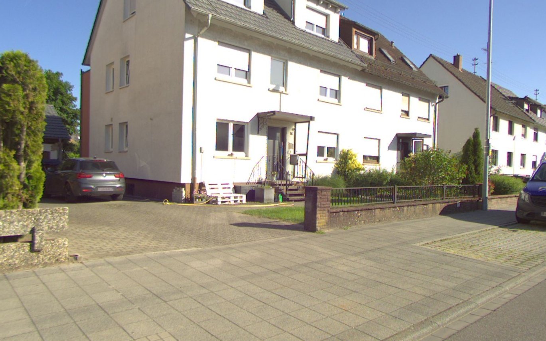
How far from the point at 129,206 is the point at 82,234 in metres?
4.39

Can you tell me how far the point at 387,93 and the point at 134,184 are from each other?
1381 cm

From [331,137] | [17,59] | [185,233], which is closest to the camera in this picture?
[17,59]

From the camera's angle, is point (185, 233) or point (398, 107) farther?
point (398, 107)

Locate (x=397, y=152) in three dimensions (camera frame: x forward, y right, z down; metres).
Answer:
(22.51, 6.85, -0.99)

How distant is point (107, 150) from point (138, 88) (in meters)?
3.92

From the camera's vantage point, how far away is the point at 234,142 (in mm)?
16141

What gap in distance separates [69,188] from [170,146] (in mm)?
3433

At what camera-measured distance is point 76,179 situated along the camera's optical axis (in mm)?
11915

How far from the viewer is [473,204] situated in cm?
1450

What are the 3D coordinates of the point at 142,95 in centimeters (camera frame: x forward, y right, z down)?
(1515, -508, -281)

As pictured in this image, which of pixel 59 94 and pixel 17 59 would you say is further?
pixel 59 94

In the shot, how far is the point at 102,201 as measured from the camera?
41.3 feet

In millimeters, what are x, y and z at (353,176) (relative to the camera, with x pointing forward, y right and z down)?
(18110, 3600, 242)

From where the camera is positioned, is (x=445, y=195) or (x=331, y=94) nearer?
(x=445, y=195)

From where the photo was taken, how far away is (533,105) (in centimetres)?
4599

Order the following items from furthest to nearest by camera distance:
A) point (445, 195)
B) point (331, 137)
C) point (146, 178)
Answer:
point (331, 137), point (146, 178), point (445, 195)

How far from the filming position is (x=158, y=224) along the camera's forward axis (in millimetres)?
8264

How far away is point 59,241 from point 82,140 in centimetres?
1829

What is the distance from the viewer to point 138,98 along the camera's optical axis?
1536 cm

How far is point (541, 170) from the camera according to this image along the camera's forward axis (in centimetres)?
1231

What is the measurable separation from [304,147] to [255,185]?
10.8 feet

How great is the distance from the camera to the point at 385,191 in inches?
655
